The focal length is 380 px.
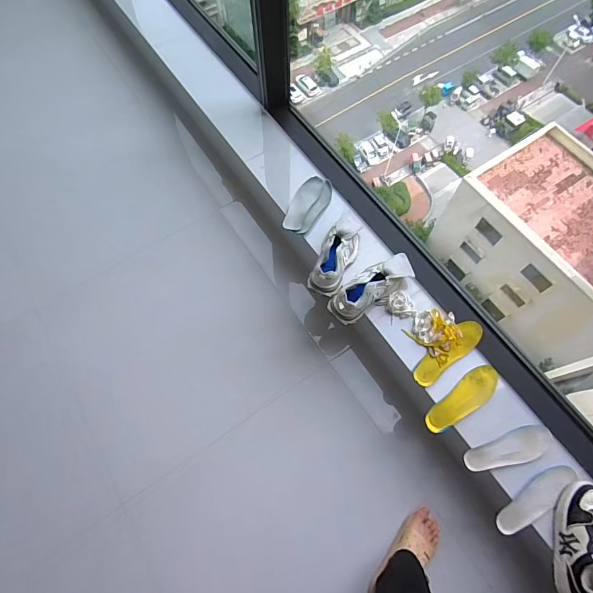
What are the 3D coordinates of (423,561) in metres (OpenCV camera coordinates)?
(0.355, 0.738, 1.055)

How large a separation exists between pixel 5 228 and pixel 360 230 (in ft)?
5.423

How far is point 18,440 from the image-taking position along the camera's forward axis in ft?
4.437

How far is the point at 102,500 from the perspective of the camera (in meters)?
1.333

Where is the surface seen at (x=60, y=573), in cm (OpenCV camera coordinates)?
(-79.3, 92.8, 126.8)

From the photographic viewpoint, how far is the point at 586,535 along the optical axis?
91.0 cm

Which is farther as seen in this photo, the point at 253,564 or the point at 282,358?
the point at 282,358

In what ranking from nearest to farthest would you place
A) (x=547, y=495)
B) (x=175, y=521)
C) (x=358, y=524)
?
(x=547, y=495) → (x=175, y=521) → (x=358, y=524)

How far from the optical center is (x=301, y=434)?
5.412ft

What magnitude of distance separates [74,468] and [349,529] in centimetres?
107.4

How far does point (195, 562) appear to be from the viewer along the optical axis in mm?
1353

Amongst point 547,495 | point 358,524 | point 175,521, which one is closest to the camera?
point 547,495

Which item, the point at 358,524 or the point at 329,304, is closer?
the point at 329,304

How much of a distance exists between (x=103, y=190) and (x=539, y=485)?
2.459 meters

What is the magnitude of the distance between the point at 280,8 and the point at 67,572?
2012mm

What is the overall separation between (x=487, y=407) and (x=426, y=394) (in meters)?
0.173

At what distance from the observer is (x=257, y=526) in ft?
4.860

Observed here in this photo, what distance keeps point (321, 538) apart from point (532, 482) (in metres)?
0.860

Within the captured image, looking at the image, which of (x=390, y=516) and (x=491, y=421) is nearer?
(x=491, y=421)

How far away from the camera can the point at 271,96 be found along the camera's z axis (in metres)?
1.481

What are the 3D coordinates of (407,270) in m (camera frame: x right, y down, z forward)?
(0.347, -0.081, 1.187)

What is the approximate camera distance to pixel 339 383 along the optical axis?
172.4 cm

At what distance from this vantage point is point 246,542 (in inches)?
56.80
